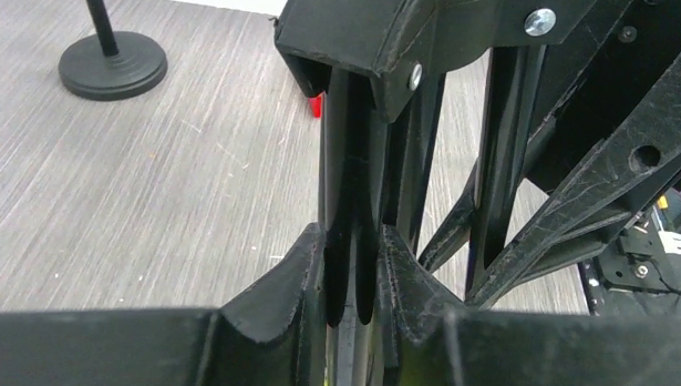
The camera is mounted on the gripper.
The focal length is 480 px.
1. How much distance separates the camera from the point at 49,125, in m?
It's 0.480 m away.
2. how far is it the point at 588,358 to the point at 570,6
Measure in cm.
That's roughly 8.3 cm.
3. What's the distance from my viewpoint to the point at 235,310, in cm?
That's 8.3 cm.
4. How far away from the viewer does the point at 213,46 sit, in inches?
Roughly 23.3 in.
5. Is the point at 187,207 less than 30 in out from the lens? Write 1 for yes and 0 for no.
1
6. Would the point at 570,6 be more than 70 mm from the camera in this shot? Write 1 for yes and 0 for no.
1
